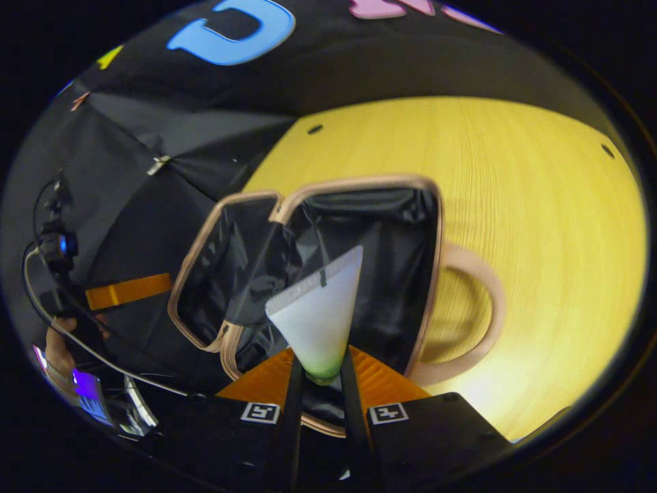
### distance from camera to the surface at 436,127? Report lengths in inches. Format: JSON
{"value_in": 15.0}

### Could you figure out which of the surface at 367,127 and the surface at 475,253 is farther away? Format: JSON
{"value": "surface at 367,127"}

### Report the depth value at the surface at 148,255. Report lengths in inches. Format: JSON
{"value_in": 25.3}

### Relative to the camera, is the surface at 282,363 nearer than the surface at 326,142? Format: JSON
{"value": true}

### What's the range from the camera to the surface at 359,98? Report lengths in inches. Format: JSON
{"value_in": 20.2}

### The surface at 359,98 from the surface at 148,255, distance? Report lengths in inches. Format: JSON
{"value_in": 38.4}

